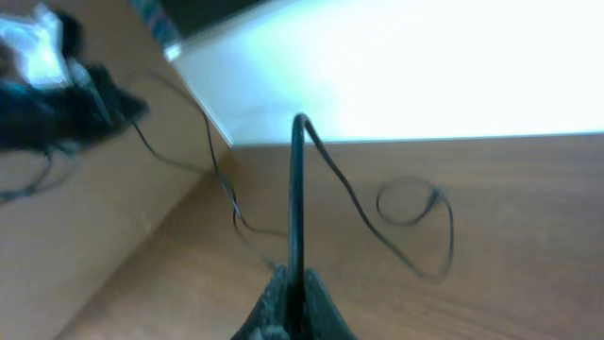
Operator: Is the gap between the camera and pixel [443, 188] smaller than 100cm?
Robot: Yes
Operator: Tell me whether pixel [417, 273] is closer to the camera than pixel [175, 29].
Robot: Yes
Operator: Find the distance between pixel [456, 314] and the camera.
Robot: Approx. 42.0cm
Operator: distance from camera to pixel [498, 110]?
Robot: Approx. 60.0cm
Operator: Guess how far pixel [58, 205] is from the lens.
Robot: Approx. 77.4cm
Operator: Determine the distance from pixel [456, 314] to pixel [175, 29].
Robot: Approx. 108.7cm
Operator: Give the depth of pixel [289, 147] relative to the camera.
Robot: Approx. 97.9cm
